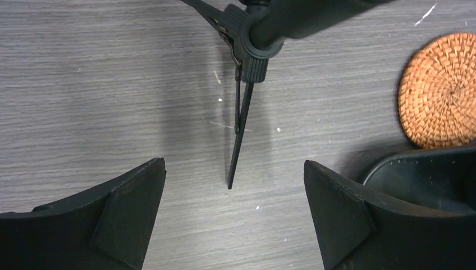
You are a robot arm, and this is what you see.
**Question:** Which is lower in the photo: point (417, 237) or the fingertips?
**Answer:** point (417, 237)

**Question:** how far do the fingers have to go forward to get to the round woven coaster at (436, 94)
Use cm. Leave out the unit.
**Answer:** 8.7

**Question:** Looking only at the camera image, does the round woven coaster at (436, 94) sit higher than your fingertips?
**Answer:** yes

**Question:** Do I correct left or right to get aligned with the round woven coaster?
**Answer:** right

